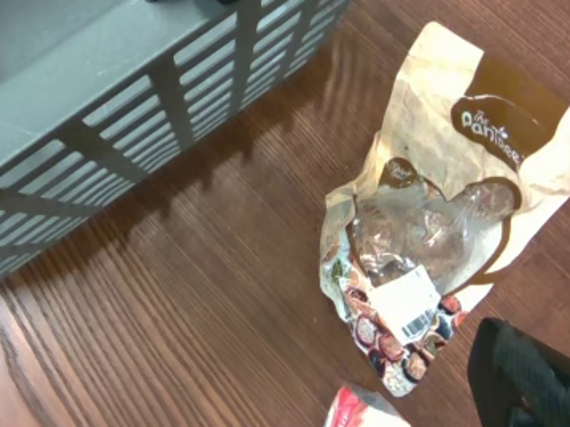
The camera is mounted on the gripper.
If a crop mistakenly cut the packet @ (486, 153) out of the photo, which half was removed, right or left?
right

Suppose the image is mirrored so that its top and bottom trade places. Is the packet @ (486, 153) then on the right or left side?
right

